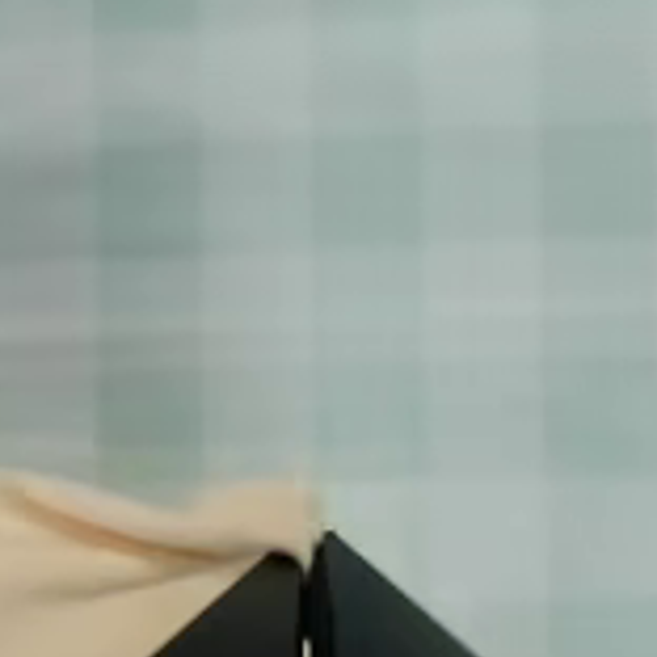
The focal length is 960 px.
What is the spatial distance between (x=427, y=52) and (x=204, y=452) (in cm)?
15.9

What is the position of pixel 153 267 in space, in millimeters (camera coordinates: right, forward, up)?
(-62, 342, 22)

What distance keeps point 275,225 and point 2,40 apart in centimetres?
12.3

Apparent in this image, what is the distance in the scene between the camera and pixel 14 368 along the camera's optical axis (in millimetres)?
345

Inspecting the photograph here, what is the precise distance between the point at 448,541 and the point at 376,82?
0.160 meters

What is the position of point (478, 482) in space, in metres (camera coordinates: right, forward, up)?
(0.051, 0.326, -0.052)

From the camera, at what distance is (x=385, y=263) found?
33.5 centimetres

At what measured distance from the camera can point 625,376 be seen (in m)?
0.325

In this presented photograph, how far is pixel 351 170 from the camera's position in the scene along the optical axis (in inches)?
13.31

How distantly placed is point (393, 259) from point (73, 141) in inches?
4.84

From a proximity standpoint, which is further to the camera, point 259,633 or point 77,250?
point 77,250

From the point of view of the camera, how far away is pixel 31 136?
350 millimetres

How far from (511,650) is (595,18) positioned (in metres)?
0.215

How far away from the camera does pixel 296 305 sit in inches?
13.24

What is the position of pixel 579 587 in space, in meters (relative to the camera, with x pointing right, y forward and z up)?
(0.083, 0.320, -0.086)

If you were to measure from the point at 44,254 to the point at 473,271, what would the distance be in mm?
153

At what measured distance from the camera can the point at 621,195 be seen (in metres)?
0.330

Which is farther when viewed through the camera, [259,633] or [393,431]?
[393,431]

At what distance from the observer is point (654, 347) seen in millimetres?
324

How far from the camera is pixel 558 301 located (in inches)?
12.92

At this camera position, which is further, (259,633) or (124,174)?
(124,174)
